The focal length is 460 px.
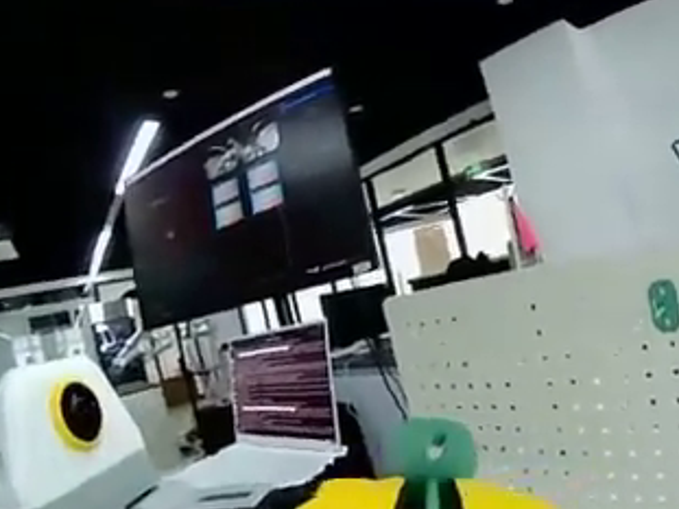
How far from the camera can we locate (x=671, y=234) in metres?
2.232

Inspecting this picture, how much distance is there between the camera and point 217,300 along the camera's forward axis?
2.847 feet

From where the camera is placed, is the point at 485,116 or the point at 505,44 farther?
the point at 485,116

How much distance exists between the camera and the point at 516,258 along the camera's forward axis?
2.727 m

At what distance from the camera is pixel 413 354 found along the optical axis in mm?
549

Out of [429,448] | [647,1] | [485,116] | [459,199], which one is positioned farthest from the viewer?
[459,199]

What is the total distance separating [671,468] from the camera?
0.970 ft

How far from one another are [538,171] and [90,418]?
3.020 metres

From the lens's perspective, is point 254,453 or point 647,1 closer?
point 254,453

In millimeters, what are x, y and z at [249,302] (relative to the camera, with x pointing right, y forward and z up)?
(-165, 832, -86)

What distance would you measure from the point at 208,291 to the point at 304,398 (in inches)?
10.82

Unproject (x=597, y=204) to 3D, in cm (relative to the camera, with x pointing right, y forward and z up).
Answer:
(153.6, 246.4, 31.5)

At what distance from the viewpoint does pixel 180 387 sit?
417.2cm

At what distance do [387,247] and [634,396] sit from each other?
463.9 cm

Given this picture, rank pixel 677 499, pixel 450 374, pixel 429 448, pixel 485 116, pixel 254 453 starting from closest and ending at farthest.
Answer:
pixel 429 448
pixel 677 499
pixel 450 374
pixel 254 453
pixel 485 116

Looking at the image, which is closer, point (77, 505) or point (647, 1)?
point (77, 505)

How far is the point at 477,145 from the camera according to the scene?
3984 millimetres

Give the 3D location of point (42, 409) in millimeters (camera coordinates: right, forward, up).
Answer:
(-103, 126, -50)

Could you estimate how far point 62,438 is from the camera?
129 millimetres

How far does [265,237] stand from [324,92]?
0.873 feet

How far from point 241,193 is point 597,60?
107.14 inches

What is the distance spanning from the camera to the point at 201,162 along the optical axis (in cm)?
87.7

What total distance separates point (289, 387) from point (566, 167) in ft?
7.970
